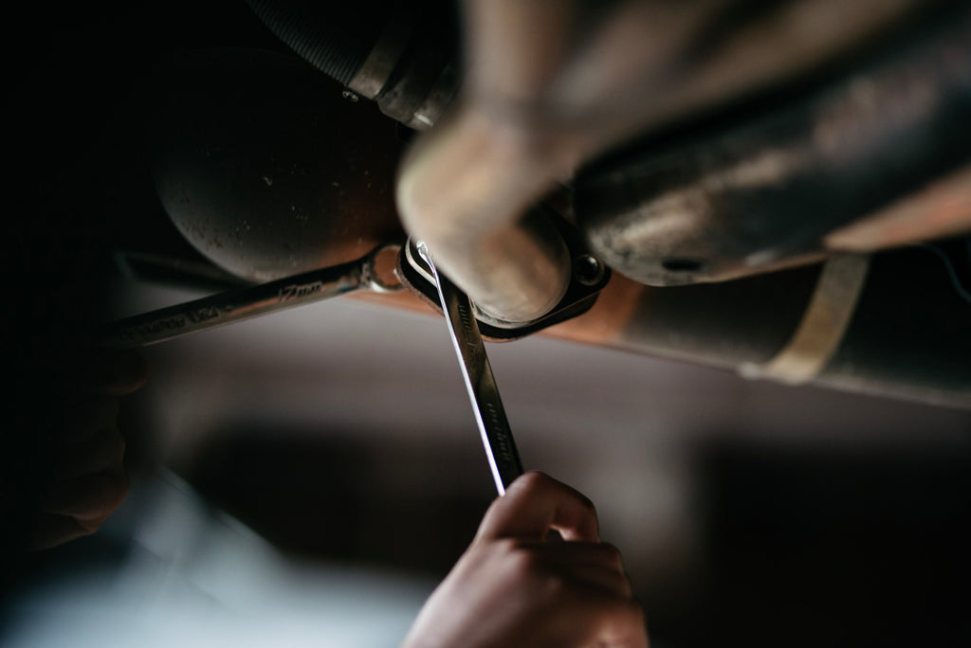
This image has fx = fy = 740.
Quick one: depth of the chrome wrench near column 478, row 378? (Unit: mm) Answer in a sentence.

Seen from the camera, the chrome wrench near column 478, row 378 lies at a depth of 362 mm.

The spot at column 93, row 207 is further than the spot at column 645, row 18 by how much? (Unit: mm) Answer in a sentence.

The depth gap between the spot at column 645, row 18 and the farther spot at column 93, row 207 is 282 mm.

Tell me the distance from the viewpoint to the spot at column 521, row 156. (Unit: mm) Answer in a sentence.

Looking through the camera, the spot at column 521, row 156 is about 197 mm away.

Does the gap between the lens and the spot at column 663, row 57 exceed 310 mm? (Y/N)

N.

In three-dimensional space, how far apart are the spot at column 645, row 18 and the chrome wrench near column 478, row 378? (Unit: mm) Answer in a sentence.

The spot at column 645, row 18 and the chrome wrench near column 478, row 378 sit about 212 mm from each other.

